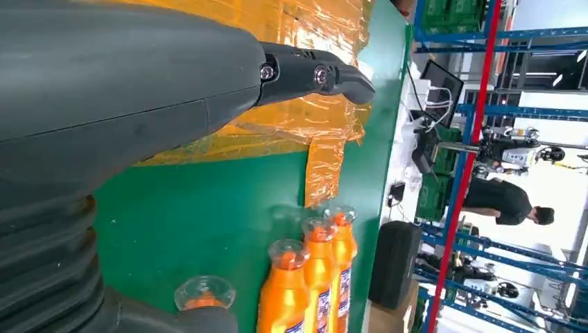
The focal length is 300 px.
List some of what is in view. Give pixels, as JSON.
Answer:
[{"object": "ribbed grey cover", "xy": [41, 270]}]

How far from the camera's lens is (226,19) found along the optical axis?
31.3cm

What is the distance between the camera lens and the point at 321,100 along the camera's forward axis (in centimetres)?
50.3

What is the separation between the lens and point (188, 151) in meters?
0.305

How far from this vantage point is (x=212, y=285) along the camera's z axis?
1.129 ft
